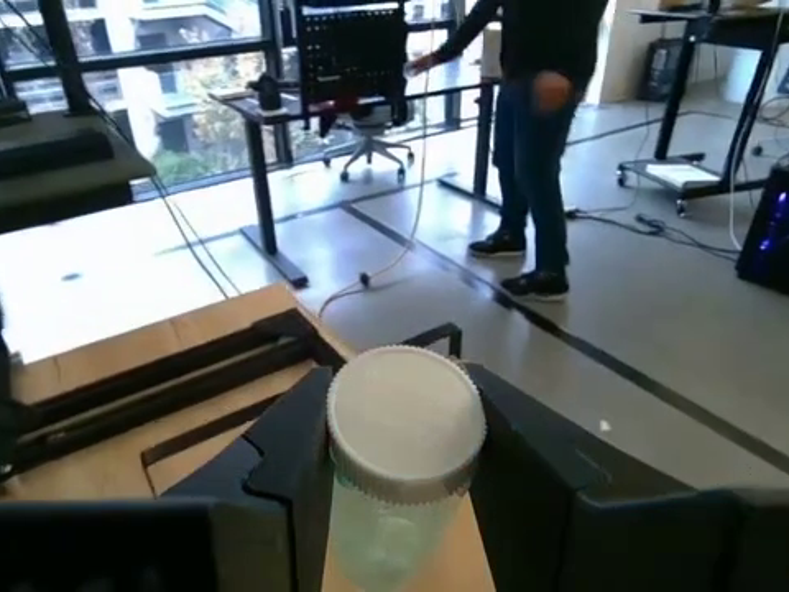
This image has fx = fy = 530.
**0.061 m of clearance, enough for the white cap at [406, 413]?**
yes

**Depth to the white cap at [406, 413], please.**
8.4 cm

